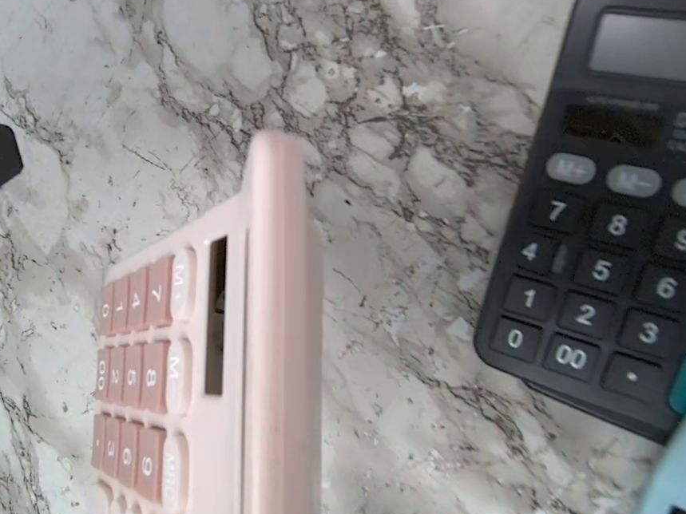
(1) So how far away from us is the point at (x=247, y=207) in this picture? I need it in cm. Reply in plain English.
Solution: Along the camera's viewing axis, the point at (x=247, y=207) is 8.5 centimeters out.
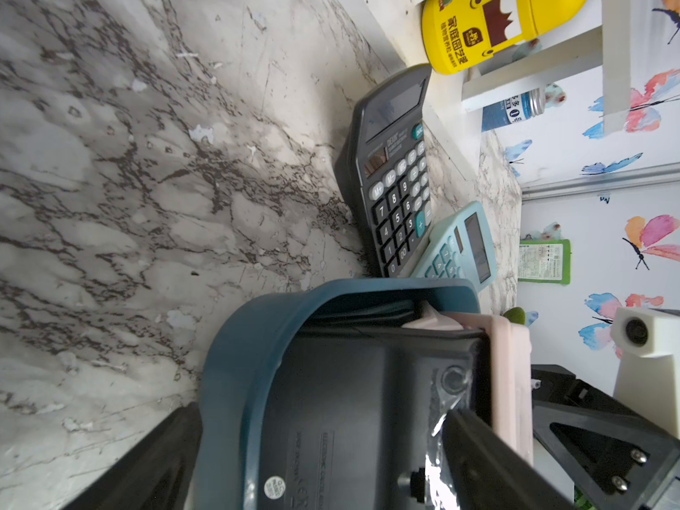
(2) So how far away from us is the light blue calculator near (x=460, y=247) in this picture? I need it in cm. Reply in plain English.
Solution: Along the camera's viewing axis, the light blue calculator near (x=460, y=247) is 33.4 centimeters out.
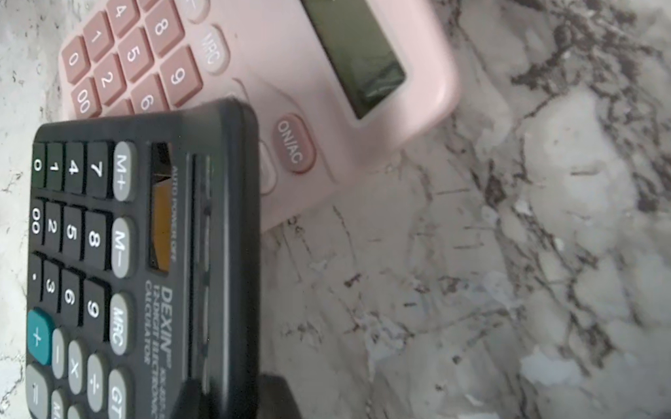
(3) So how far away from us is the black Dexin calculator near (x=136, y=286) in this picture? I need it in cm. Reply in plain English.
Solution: Along the camera's viewing axis, the black Dexin calculator near (x=136, y=286) is 11.2 centimeters out.
